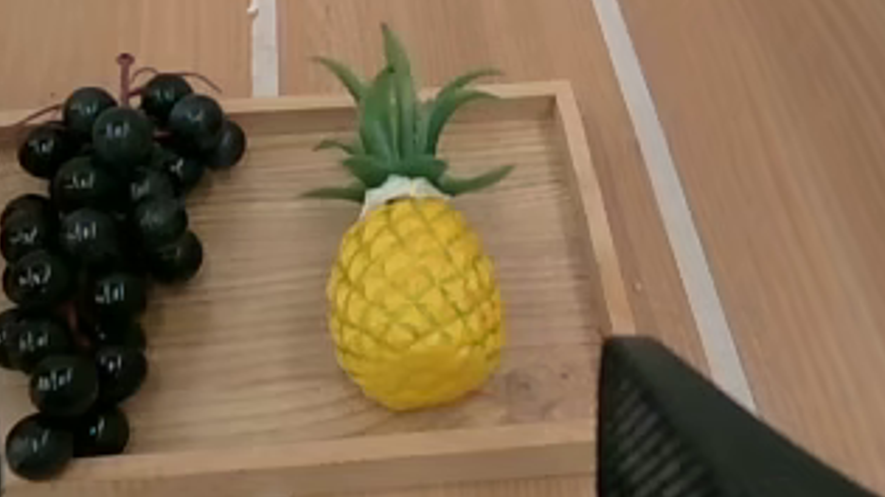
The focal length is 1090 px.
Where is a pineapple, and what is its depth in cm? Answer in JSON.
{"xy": [414, 279], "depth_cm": 34.2}
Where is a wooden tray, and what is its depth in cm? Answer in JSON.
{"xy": [245, 414], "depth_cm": 37.1}
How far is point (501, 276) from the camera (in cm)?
41.0
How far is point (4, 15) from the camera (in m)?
0.517
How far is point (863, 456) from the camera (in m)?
0.372
